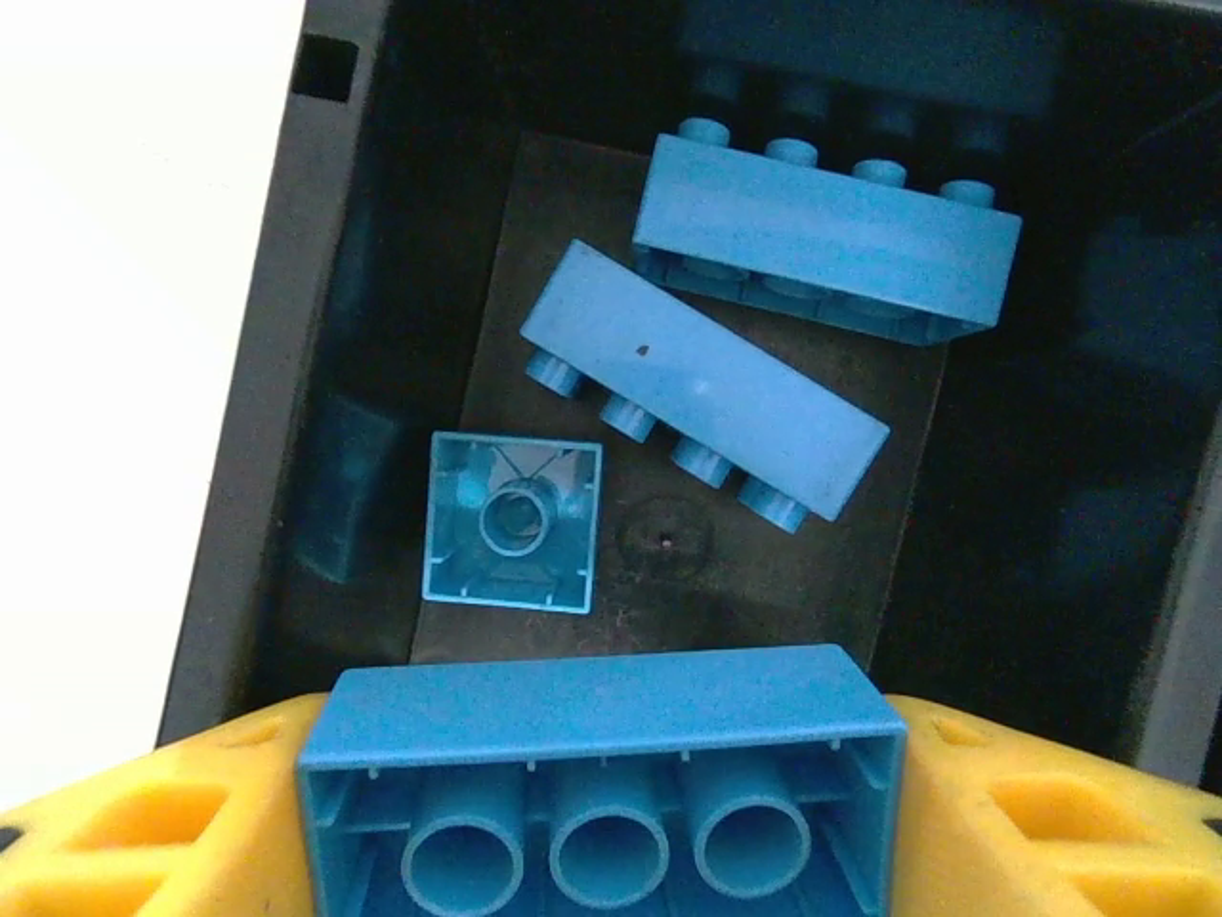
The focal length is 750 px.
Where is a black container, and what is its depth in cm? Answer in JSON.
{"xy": [1016, 572], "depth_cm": 11.4}
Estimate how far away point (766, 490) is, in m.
0.13
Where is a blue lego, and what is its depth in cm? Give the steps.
Pixel: (673, 784)
Opposite edges: (298, 781), (900, 781)
Size in the image = 900 - 298 = 602 px
Actual size ≈ 6.5 cm
Distance from the camera = focal length * actual size / size in the image = 750 * 6.5 / 602 = 8.1 cm
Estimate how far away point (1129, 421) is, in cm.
9.5
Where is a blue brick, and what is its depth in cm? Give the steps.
Pixel: (510, 497)
Opposite edges: (505, 605), (517, 438)
Size in the image = sqrt((517 - 505)^2 + (605 - 438)^2) = 167 px
Actual size ≈ 3.2 cm
Distance from the camera = focal length * actual size / size in the image = 750 * 3.2 / 167 = 14.4 cm
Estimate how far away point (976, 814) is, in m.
0.07
